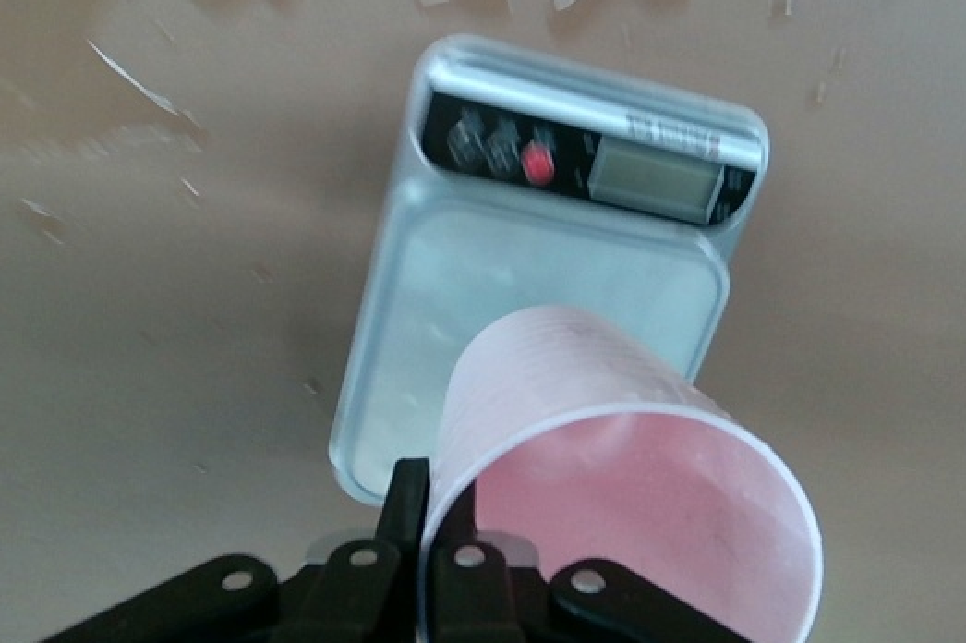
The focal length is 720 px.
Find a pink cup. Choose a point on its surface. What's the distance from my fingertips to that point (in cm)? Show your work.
Where the fingertips would meet: at (433, 504), depth: about 16.4 cm
Pink cup: at (597, 457), depth: about 19.9 cm
Forward = object depth - fingertip depth = 19.9 - 16.4 = 3.5 cm
Right of the fingertips: about 4.3 cm
Down from the fingertips: about 0.0 cm
Distance = sqrt(forward^2 + right^2 + down^2) = sqrt(3.5^2 + 4.3^2 + 0.0^2) = 5.5 cm
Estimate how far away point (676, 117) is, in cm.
28.5
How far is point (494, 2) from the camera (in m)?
0.276
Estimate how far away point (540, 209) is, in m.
0.279
